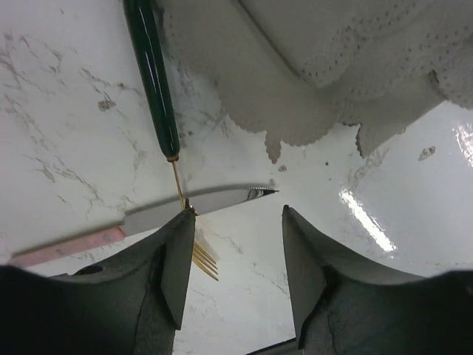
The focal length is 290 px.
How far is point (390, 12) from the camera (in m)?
0.12
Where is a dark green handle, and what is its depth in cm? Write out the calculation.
Position in the image: (138, 11)
Edge pixels: (142, 81), (165, 75)
Span in pixels = sqrt((165 - 142)**2 + (81 - 75)**2) = 24 px
Physical span ~ 1.1 cm
Distance = focal length * physical span / span in pixels = 290 * 1.1 / 24 = 13.3 cm
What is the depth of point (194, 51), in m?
0.14
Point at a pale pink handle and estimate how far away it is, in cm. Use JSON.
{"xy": [114, 234], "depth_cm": 21.4}
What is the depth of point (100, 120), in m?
0.17
